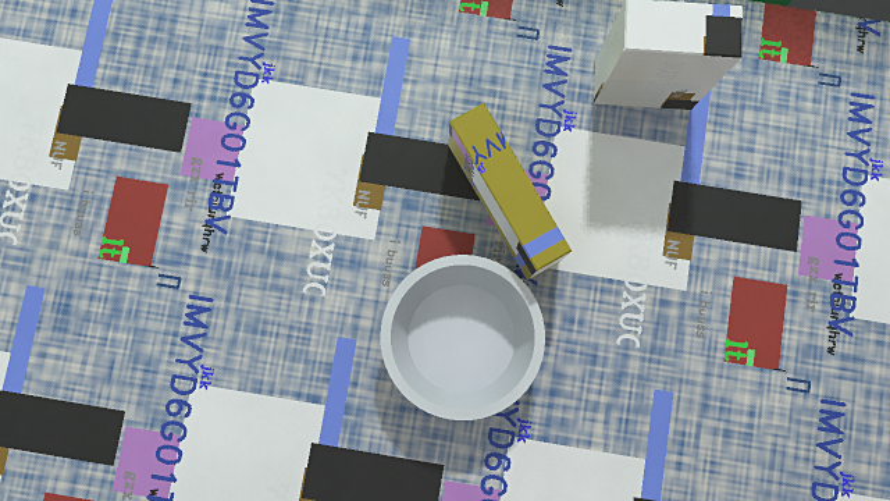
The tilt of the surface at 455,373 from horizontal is 0 deg.
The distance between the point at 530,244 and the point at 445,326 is 0.068 metres.
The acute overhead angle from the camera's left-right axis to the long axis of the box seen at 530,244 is 60 deg.
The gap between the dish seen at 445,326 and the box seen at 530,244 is 0.006 metres.
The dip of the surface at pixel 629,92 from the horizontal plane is 90 deg.
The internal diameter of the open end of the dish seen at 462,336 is 0.069 metres.
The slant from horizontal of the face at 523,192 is 0 deg.
